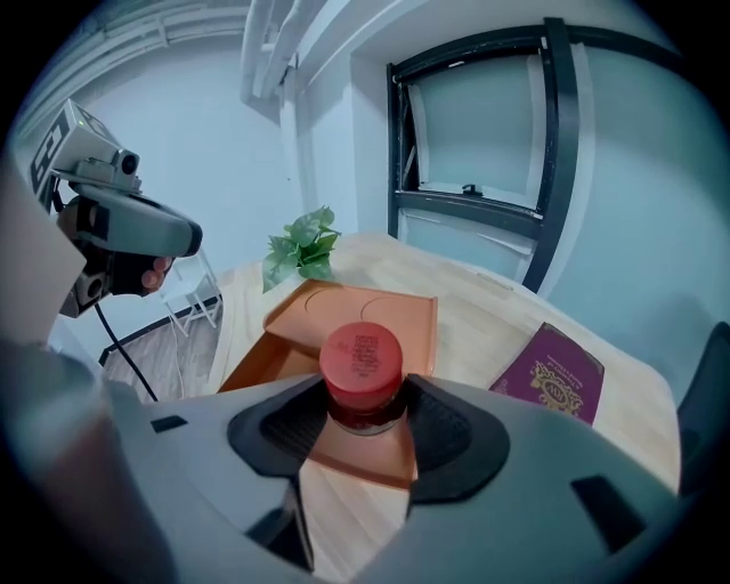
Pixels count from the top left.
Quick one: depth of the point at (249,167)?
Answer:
about 125.5 centimetres
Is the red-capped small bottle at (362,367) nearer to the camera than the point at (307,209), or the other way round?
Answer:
the red-capped small bottle at (362,367)
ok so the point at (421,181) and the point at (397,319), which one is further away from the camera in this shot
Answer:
the point at (421,181)
